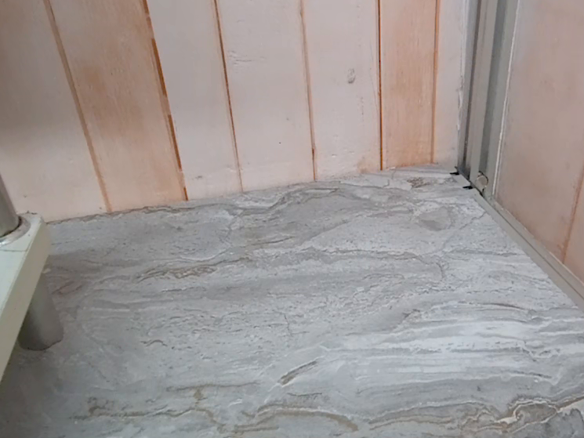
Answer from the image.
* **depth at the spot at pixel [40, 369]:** 310 mm.
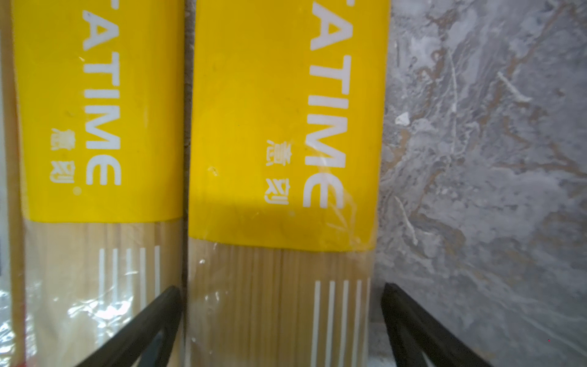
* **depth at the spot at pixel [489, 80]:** 89 mm.
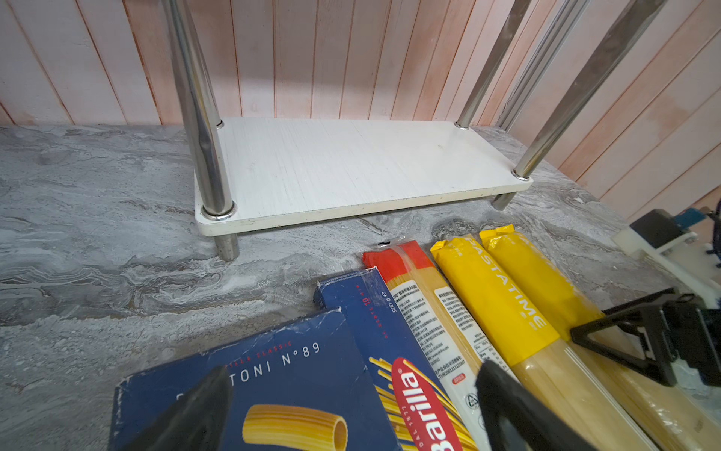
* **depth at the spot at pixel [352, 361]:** 180 mm.
